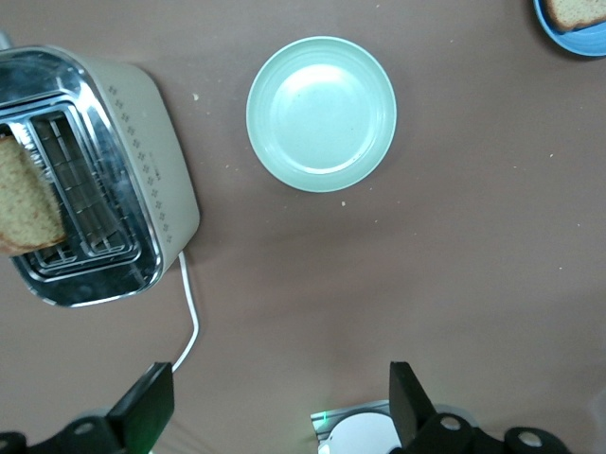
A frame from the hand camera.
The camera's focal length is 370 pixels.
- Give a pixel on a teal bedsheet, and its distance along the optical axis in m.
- no teal bedsheet in this image
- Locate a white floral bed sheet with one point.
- can't see any white floral bed sheet
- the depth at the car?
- not visible
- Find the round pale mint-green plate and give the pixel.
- 322,113
